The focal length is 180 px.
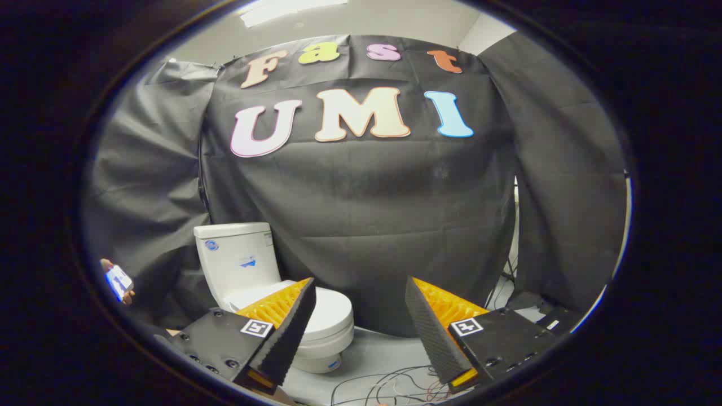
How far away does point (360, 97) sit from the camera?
0.442 metres

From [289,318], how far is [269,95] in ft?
2.511

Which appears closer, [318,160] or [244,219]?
[318,160]

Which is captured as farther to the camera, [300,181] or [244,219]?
[244,219]

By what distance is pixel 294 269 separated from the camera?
66.6 centimetres

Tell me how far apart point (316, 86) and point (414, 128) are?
1.195 feet

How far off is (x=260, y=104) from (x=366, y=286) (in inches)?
33.27

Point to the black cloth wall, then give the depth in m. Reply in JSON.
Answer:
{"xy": [395, 225], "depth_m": 0.501}

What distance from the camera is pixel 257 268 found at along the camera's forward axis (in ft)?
2.064

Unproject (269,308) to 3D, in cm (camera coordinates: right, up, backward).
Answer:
(-5.8, -6.8, -8.5)

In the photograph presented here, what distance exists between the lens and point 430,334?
3.02 inches

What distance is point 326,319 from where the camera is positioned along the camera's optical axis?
1.266 ft

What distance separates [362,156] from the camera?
1.550 ft

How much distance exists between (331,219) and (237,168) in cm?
44.0

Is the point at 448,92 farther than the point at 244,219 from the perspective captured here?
No

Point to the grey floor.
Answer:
(369, 352)

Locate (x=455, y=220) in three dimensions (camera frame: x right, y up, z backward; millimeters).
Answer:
(247, -31, -472)

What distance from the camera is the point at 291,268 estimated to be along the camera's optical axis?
67.1 cm

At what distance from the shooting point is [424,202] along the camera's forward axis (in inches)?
18.77
